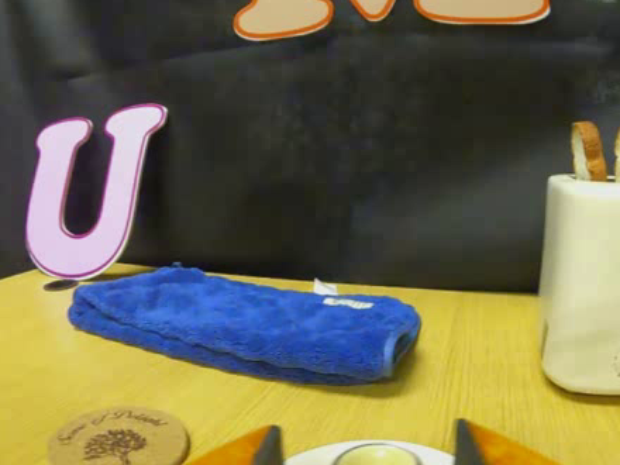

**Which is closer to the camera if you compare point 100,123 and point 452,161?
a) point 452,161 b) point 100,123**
a

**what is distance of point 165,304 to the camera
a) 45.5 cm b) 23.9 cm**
a

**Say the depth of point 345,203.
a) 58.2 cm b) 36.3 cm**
a

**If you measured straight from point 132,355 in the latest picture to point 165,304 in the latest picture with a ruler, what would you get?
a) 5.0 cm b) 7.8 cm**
b

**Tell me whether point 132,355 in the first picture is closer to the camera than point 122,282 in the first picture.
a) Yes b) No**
a

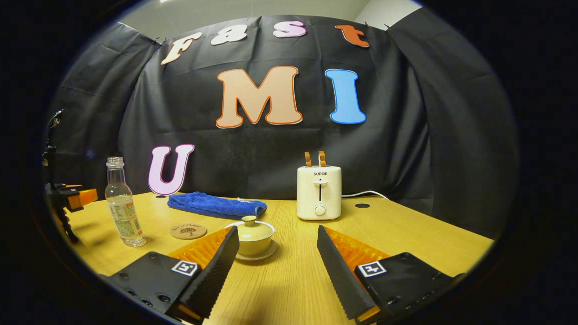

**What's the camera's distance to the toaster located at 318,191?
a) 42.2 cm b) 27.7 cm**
a

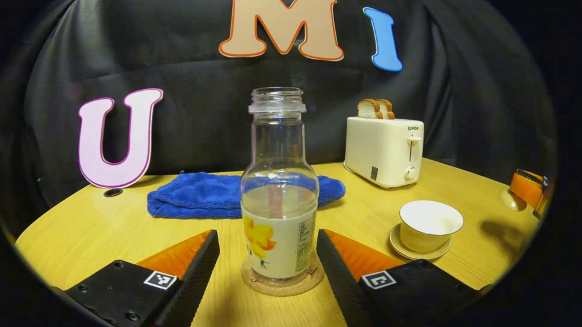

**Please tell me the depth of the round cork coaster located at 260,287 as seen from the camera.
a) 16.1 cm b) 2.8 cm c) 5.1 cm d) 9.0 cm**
a

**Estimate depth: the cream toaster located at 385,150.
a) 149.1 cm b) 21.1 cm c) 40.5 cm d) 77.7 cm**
c

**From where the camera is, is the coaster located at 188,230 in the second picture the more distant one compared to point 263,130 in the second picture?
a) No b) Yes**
a

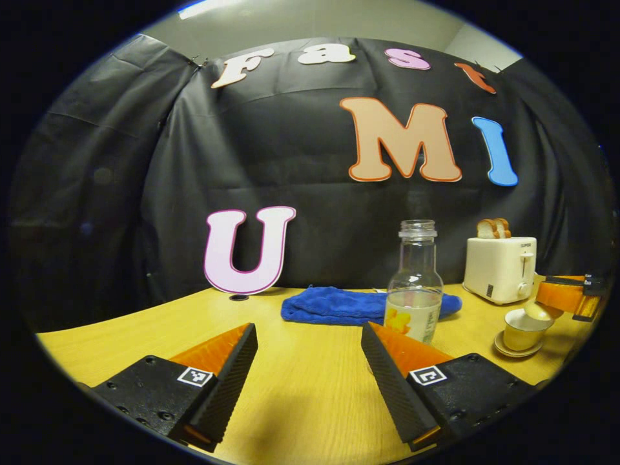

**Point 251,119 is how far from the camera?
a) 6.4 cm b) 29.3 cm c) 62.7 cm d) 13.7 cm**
c

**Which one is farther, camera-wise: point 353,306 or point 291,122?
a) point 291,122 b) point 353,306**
a

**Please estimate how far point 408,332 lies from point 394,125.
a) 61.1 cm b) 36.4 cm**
a

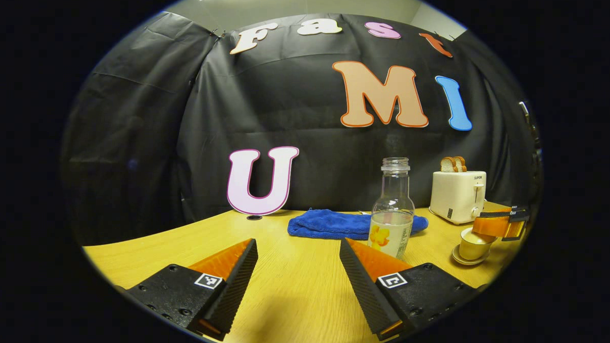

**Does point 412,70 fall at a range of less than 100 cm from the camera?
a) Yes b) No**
a

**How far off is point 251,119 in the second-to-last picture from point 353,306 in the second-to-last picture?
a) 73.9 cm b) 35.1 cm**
a

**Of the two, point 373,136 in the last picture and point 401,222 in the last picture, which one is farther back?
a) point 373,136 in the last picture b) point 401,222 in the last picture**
a

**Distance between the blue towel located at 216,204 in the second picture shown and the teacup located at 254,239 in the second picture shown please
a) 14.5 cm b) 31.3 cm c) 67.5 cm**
b

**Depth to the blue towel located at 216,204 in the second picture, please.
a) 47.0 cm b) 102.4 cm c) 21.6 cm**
a

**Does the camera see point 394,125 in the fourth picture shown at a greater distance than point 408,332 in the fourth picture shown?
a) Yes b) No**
a

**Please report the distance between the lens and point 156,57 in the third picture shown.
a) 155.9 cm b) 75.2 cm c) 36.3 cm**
c

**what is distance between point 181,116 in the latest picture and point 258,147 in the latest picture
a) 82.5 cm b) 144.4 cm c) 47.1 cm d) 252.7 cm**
c

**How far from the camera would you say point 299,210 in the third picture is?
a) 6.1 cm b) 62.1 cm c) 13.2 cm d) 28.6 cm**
c

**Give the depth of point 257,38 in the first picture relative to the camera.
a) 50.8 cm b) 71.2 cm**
a

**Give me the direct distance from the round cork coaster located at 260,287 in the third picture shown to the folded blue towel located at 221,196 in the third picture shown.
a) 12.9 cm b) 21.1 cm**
b

